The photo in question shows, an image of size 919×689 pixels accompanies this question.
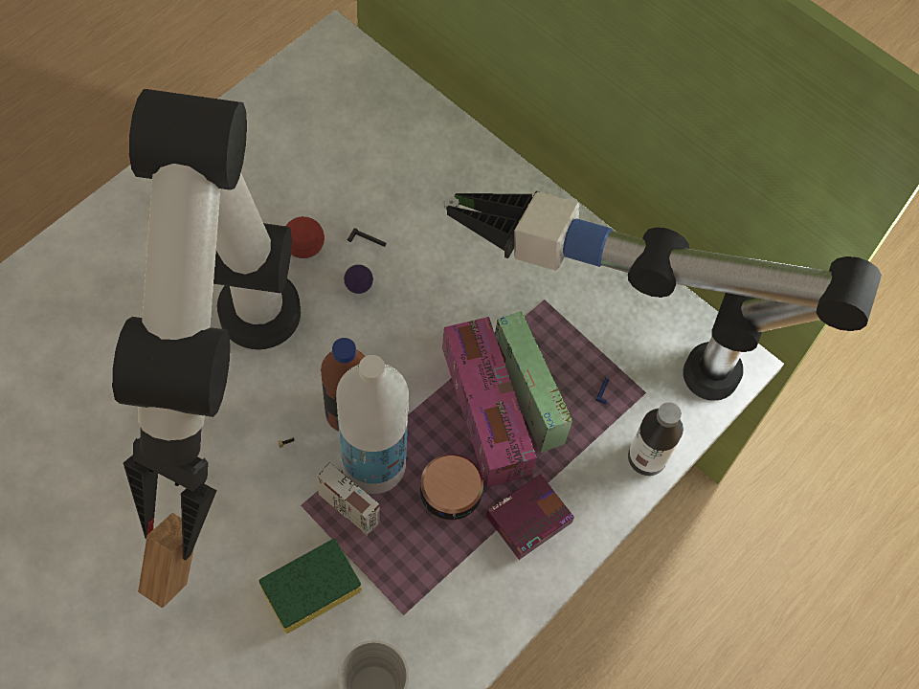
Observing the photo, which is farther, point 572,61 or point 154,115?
point 572,61

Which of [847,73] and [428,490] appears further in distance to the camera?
[428,490]

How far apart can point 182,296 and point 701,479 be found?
140.7 cm

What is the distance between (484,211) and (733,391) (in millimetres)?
447

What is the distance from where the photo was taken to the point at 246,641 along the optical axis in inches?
64.51

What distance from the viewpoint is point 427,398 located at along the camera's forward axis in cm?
180.3

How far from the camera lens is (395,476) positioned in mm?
1708

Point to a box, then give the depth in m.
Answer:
(532, 383), 1.726 m

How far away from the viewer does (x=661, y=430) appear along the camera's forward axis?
65.25 inches

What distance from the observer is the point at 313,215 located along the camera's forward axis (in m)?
1.931

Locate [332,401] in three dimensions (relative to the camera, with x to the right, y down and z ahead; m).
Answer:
(-0.168, 0.076, 1.690)

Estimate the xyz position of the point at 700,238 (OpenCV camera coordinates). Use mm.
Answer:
(361, -159, 1911)

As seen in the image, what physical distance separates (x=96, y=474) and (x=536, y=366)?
616 millimetres

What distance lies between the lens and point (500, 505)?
1709 mm

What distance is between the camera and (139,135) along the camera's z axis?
124.4cm

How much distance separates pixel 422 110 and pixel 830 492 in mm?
1082

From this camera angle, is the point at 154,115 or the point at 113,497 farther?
the point at 113,497

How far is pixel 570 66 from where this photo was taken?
1.854m
